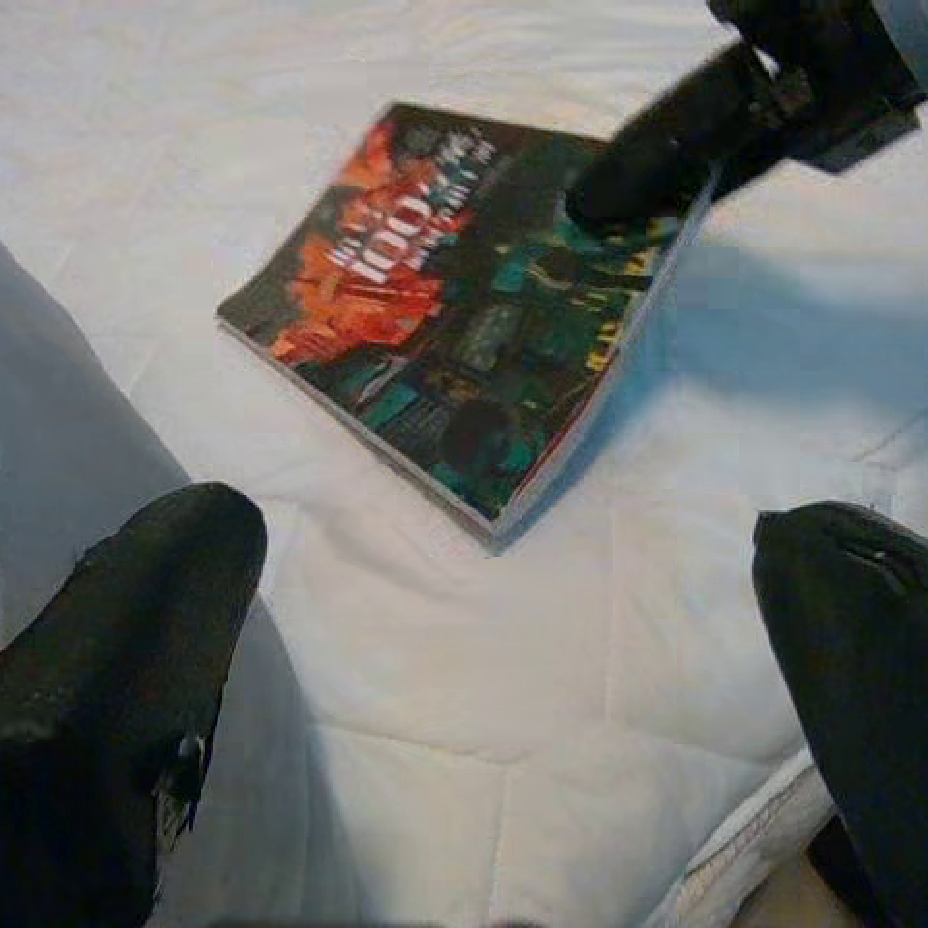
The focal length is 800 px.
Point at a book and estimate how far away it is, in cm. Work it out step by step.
Location: (439, 304)
Edges: (355, 432), (596, 140)
Size in the image = sqrt((596 - 355)**2 + (432 - 140)**2) = 379 px
True size ~ 15.5 cm
Distance from the camera = focal length * true size / size in the image = 800 * 15.5 / 379 = 32.7 cm
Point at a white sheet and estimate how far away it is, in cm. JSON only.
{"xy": [548, 720], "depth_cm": 27.0}
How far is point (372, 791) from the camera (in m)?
0.26
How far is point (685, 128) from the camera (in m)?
0.25
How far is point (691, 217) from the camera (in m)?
0.27
